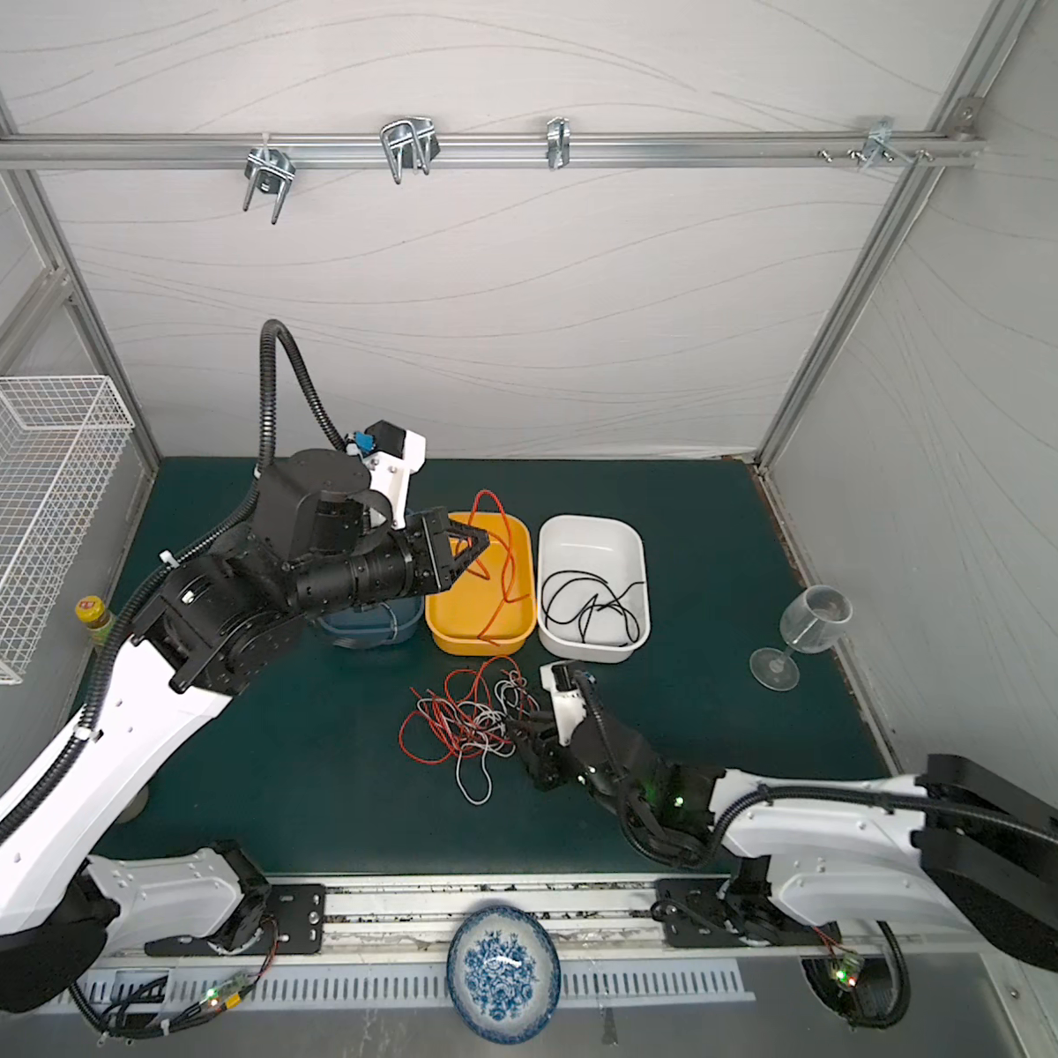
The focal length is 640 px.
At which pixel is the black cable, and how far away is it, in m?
(623, 609), 1.023 m
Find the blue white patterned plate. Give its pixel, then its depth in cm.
(504, 967), 71.2 cm
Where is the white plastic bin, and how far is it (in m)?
(593, 584), 1.067 m
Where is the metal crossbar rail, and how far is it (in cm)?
(248, 152), 78.7 cm
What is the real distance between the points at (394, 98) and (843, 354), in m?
0.803
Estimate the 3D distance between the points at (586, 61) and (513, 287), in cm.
29.9
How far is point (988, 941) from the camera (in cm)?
46.4
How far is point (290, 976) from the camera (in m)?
0.714
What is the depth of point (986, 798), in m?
0.462
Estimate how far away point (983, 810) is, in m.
0.461
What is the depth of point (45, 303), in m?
0.883
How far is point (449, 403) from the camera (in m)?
1.161
